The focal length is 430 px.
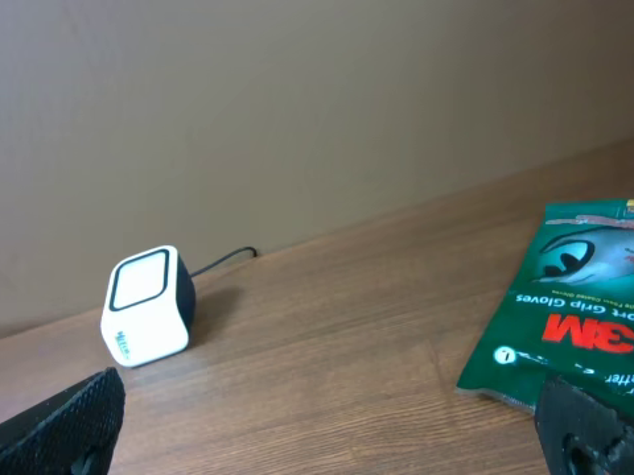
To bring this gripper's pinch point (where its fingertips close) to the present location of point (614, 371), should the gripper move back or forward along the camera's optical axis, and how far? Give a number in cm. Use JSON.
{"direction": "forward", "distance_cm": 17.4}

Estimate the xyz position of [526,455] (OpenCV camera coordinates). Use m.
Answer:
(0.127, 0.133, 0.254)

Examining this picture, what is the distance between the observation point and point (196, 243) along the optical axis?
0.638 metres

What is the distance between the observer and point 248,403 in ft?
1.235

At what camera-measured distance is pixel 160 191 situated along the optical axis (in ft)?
1.974

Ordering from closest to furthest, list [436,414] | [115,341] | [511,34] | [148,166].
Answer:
[436,414] → [115,341] → [511,34] → [148,166]

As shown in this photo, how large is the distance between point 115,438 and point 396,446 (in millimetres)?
240

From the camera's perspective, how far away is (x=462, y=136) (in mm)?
581

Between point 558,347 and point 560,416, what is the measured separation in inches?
9.88

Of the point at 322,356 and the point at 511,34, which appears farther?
the point at 511,34

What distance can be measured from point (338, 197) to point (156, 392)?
13.34 inches

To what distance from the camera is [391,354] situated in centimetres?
37.0

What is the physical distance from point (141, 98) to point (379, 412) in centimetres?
46.6

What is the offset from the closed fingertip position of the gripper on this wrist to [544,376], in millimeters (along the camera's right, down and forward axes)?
(151, 59, 187)

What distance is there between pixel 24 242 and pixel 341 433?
559 millimetres

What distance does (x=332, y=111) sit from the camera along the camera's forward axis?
1.839 feet

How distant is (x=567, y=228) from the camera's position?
0.416 meters

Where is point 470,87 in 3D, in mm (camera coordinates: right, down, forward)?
(202, -196, 552)

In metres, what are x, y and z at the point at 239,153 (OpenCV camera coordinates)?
(-0.104, -0.113, 0.582)

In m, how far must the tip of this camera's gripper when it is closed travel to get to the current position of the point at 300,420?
0.269

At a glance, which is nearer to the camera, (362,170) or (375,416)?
(375,416)

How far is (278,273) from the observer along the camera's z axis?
0.575 m

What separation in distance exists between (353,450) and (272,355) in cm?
14.6

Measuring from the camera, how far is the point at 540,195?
1.728 feet

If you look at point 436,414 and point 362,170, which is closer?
point 436,414

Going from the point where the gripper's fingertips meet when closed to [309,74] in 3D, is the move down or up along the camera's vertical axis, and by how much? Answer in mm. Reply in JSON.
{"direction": "up", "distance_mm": 240}

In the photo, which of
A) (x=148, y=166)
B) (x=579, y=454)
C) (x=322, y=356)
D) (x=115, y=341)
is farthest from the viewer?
(x=148, y=166)
